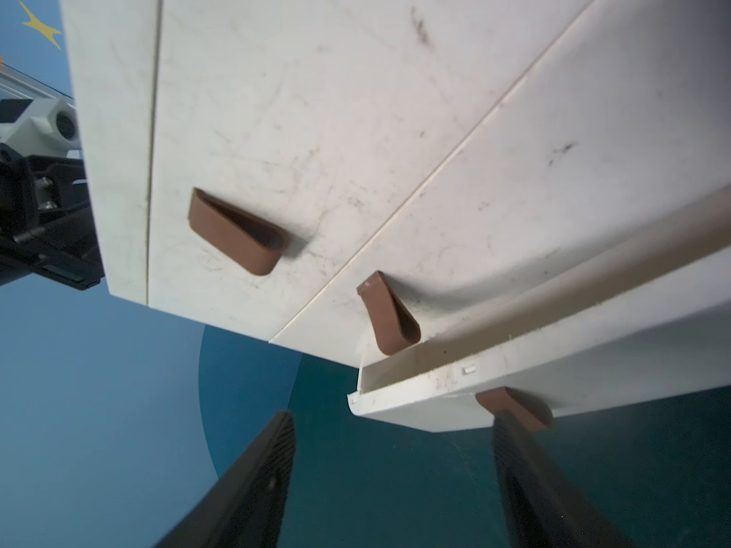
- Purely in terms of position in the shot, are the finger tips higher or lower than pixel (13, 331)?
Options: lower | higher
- lower
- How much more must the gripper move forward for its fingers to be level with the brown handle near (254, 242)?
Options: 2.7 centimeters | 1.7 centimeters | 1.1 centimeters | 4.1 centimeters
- 4.1 centimeters
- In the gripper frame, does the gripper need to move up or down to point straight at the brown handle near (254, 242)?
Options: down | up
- up
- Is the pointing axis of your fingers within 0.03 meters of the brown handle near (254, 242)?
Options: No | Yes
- No
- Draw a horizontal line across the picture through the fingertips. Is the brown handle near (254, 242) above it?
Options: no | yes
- yes
